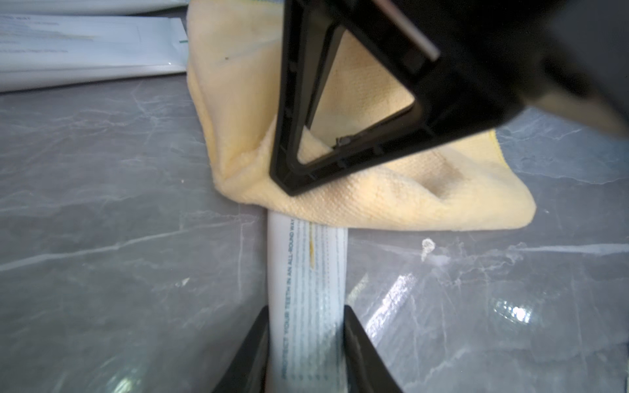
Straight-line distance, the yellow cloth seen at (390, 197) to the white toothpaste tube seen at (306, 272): 47 mm.
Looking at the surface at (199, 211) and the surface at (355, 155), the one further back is the surface at (199, 211).
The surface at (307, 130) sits 92 mm from the camera.
